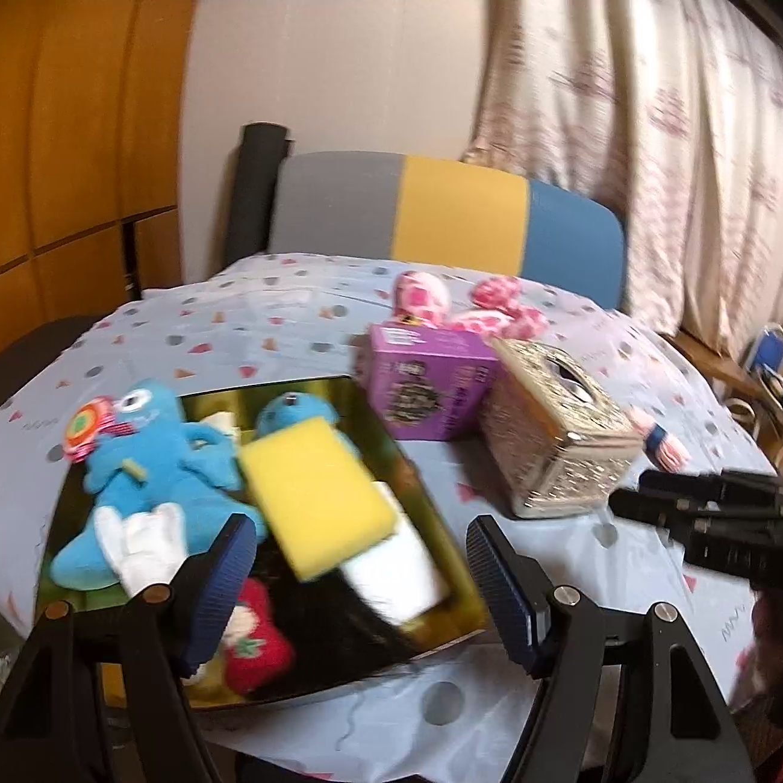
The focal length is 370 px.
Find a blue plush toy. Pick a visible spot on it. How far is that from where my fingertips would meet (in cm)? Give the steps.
Where the fingertips would meet: pixel (358, 517), depth ≈ 13.1 cm
Blue plush toy: pixel (291, 409), depth ≈ 30.0 cm
Ahead = object depth - fingertip depth = 30.0 - 13.1 = 16.9 cm
Right of the fingertips ≈ -5.6 cm
Down from the fingertips ≈ -4.4 cm
Total distance = sqrt(ahead^2 + right^2 + down^2) = sqrt(16.9^2 + (-5.6)^2 + (-4.4)^2) = 18.3 cm
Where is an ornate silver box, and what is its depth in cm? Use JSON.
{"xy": [562, 441], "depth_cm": 25.2}
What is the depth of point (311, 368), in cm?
47.4
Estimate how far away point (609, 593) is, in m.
0.240
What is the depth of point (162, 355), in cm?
48.9
